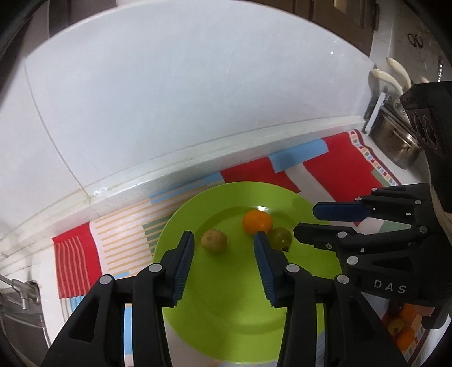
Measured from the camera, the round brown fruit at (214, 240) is 17 centimeters away.
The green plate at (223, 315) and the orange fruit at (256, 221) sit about 11 centimeters from each other.
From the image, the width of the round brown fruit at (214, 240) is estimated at 3 centimeters.
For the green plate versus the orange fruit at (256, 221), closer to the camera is the green plate.
